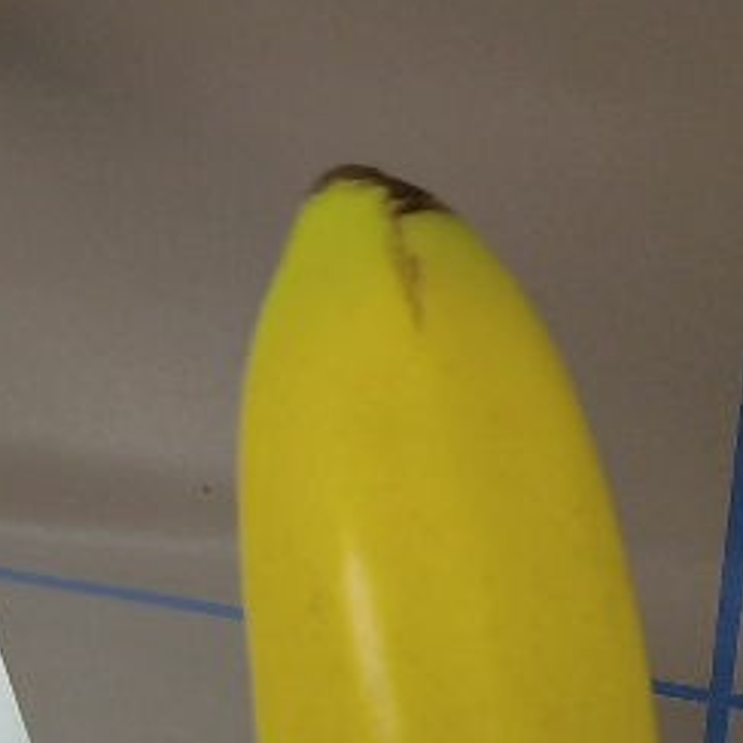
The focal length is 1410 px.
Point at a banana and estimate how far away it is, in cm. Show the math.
Pixel: (452, 680)
Edges: (247, 625), (632, 591)
Size in pixels = √((632 − 247)² + (625 − 591)²) = 386 px
Actual size ≈ 4.1 cm
Distance from the camera = focal length × actual size ÷ size in pixels = 1410 × 4.1 ÷ 386 = 15.0 cm
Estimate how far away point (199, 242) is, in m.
0.59
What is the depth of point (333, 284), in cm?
15.5
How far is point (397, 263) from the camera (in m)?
0.15
